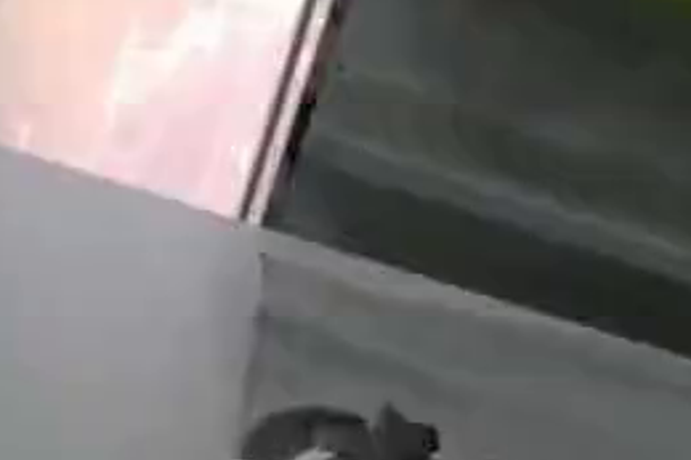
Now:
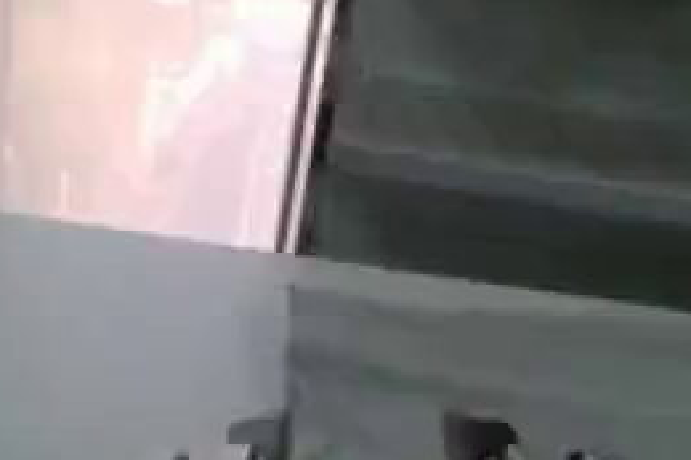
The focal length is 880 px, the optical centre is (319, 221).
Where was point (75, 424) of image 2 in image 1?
[40, 351]
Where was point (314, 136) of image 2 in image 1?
[291, 128]
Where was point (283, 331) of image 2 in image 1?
[254, 297]
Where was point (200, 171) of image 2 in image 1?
[169, 141]
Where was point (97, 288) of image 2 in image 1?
[71, 227]
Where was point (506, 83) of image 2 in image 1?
[484, 102]
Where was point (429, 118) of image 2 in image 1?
[405, 123]
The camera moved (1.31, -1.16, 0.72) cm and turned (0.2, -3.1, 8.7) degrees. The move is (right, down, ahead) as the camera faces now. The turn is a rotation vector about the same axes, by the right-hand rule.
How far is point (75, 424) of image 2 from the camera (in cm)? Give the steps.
In image 1: (40, 351)
Lens distortion: small
Corrected for the turn = (40, 351) rotated by (-0.2, 3.1, -8.7) degrees = (114, 389)
Parallax in x = 114 - 75 = 39 px
Pixels from centre = 114 - 319 = -205 px
Depth = (focal length * move right - pixels from centre * move ahead) / parallax = (880 * 1.31 - (-205) * 0.72) / 39 = (1152.8 - (-147.6)) / 39 = 1300.4 / 39 = 33.3 cm
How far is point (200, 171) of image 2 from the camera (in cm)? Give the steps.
In image 1: (169, 141)
Lens distortion: small
Corrected for the turn = (169, 141) rotated by (-0.2, 3.1, -8.7) degrees = (207, 165)
Parallax in x = 207 - 200 = 7 px, too small to triangulate
Estimated depth ≈ 165.7 cm
